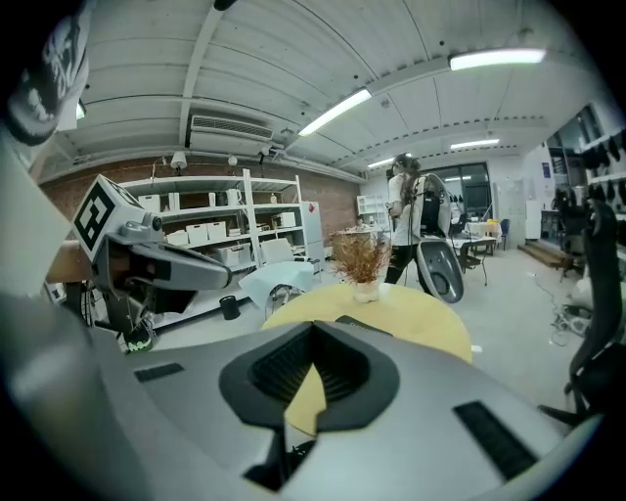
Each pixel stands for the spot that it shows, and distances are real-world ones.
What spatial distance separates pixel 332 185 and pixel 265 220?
256.4 cm

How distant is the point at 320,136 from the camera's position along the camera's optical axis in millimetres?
2660

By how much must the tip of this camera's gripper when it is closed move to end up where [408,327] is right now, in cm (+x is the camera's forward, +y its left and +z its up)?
(21.9, -26.3, -16.2)

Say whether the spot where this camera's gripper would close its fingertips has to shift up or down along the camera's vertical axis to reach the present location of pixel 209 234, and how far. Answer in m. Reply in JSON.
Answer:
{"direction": "up", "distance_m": 0.217}

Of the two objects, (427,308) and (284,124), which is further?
(284,124)

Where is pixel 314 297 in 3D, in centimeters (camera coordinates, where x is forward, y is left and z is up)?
(59.1, -0.8, -21.1)

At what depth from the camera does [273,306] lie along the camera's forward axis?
1.91 m

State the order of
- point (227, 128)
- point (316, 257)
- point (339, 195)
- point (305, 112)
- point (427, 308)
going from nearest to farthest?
point (427, 308) < point (227, 128) < point (305, 112) < point (316, 257) < point (339, 195)

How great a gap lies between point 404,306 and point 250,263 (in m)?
2.02

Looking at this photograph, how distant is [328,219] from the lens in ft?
13.73

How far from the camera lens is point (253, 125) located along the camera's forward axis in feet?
5.67

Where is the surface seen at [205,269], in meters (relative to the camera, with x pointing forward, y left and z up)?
(0.127, 0.106, -0.022)

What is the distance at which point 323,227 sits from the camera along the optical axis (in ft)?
13.27

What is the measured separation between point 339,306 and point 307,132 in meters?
2.46

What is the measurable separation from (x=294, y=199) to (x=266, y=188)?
1.947ft

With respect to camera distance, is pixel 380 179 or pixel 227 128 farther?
pixel 380 179

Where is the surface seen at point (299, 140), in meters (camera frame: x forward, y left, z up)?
(2.493, 0.245, 2.068)

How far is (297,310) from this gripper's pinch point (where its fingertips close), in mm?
445

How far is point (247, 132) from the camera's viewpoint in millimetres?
1782

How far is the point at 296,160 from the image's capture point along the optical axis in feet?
9.76

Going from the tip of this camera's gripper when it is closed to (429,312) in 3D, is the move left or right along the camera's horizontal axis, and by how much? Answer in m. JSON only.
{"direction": "right", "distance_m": 0.358}

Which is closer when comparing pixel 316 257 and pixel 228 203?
pixel 228 203

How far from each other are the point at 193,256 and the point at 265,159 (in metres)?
3.20

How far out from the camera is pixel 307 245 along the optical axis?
2826mm

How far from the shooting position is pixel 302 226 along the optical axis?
8.863 ft

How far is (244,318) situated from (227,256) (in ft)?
2.72

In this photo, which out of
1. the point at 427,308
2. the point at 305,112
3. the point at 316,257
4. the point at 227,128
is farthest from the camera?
the point at 316,257
